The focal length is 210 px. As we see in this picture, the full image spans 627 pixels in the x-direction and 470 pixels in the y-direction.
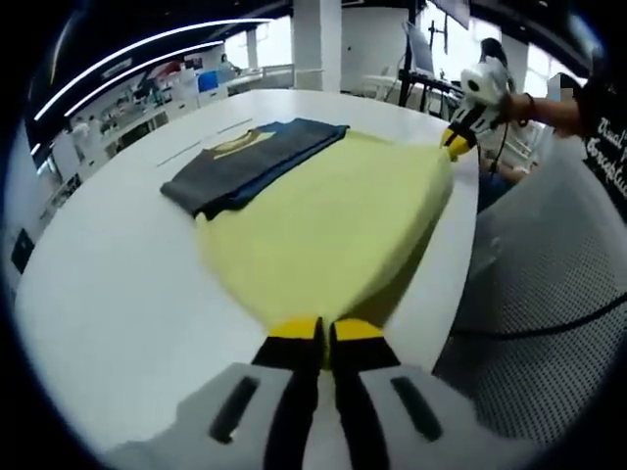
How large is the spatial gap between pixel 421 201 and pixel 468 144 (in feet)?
0.538

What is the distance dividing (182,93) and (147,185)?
228.4 centimetres

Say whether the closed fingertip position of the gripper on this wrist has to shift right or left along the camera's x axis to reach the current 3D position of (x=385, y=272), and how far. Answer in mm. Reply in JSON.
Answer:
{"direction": "right", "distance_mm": 54}

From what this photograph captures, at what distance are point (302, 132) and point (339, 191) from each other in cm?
21.8

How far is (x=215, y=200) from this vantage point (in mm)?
229

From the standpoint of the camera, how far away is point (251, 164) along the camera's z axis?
0.986ft

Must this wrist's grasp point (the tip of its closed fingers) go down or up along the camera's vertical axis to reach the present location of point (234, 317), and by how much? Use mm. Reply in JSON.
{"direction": "down", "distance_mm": 20}

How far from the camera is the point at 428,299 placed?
6.21 inches

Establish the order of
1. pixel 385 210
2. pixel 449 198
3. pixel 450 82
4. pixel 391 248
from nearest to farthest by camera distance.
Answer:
pixel 391 248 → pixel 385 210 → pixel 449 198 → pixel 450 82

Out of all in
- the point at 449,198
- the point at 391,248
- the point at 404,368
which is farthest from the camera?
the point at 449,198

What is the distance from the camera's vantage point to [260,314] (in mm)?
149

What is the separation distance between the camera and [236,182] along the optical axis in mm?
258

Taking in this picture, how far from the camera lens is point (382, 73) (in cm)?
245.7

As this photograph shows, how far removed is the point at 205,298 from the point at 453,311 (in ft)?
0.726

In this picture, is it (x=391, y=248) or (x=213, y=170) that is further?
(x=213, y=170)

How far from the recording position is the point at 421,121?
19.98 inches

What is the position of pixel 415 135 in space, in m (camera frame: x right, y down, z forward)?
(0.220, -0.226, 0.415)

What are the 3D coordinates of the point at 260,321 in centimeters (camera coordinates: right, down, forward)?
(-4.9, 7.1, 14.7)

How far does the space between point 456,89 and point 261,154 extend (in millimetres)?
719

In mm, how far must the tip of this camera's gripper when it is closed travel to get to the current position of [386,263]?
71

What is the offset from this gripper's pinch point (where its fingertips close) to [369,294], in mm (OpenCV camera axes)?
(39, -3, 26)

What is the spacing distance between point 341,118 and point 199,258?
0.463 m

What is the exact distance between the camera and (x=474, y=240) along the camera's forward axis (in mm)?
205

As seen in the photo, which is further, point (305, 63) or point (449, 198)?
point (305, 63)

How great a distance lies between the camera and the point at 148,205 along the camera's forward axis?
25.4 centimetres

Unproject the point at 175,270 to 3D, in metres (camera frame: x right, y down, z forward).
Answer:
(-0.154, 0.041, 0.175)

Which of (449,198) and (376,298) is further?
(449,198)
